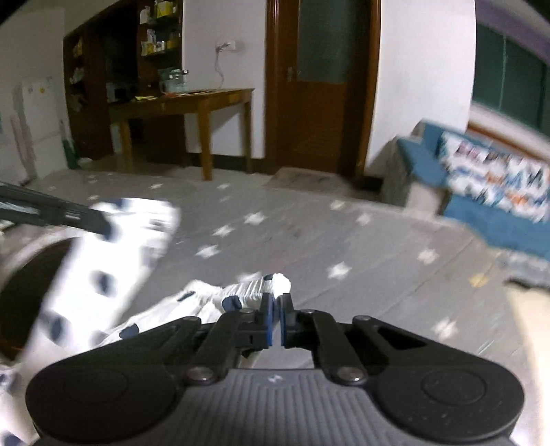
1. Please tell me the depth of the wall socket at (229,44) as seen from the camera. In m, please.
1.642 m
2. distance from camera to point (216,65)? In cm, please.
177.5 cm
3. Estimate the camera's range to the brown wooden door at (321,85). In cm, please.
183.2 cm
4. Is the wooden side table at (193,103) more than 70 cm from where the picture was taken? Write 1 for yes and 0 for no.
1
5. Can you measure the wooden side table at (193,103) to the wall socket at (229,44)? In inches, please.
36.0 in
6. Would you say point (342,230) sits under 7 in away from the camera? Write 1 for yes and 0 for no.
0
